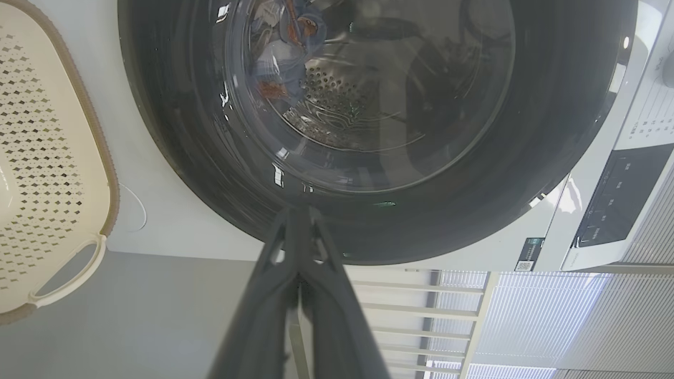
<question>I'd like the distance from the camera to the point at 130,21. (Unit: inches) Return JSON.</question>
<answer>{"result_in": 11.7}</answer>
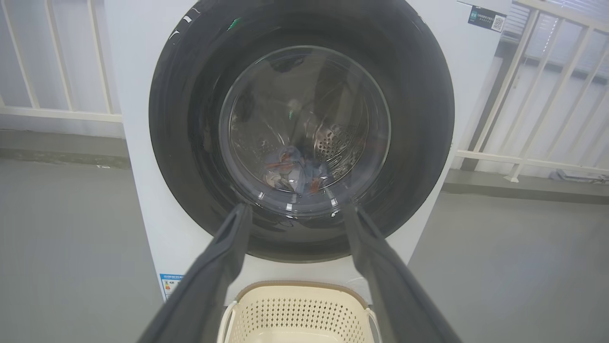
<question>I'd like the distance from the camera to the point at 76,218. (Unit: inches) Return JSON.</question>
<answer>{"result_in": 30.8}</answer>
